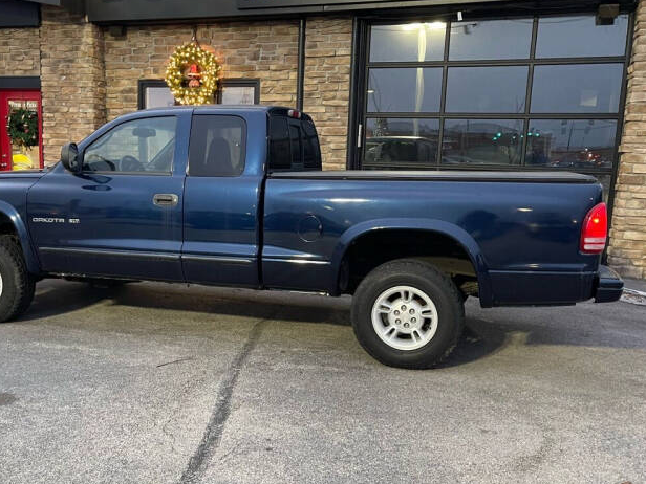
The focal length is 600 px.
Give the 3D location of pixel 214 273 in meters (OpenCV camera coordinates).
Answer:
(-0.89, 0.26, 4.86)

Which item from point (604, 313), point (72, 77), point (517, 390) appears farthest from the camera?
point (72, 77)

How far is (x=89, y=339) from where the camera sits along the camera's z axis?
4.99 meters

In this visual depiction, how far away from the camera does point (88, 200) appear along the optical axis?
5052mm

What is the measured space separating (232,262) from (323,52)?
577 cm

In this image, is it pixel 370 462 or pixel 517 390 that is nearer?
pixel 370 462

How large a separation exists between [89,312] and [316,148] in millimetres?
2800

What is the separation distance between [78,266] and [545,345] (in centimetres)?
419

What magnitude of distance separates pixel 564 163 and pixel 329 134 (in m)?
3.54

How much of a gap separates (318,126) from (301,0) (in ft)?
6.27

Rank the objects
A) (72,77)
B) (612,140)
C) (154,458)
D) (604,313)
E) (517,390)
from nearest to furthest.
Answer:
(154,458) < (517,390) < (604,313) < (612,140) < (72,77)

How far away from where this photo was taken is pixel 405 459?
3.21 m

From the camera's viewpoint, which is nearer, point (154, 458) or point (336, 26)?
point (154, 458)

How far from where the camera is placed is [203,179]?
4841 millimetres

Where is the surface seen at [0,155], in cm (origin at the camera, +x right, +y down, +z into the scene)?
(-629, -169, 1143)

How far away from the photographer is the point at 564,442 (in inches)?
137

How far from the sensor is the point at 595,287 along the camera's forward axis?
4.42 metres

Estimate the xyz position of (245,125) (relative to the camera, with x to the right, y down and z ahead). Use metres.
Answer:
(-0.63, -0.96, 4.91)

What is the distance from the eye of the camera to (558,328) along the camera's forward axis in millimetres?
6002

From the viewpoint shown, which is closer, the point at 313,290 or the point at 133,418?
the point at 133,418

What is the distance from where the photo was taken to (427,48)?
9.44m

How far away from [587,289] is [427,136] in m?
5.59

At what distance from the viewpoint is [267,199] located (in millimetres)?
4676
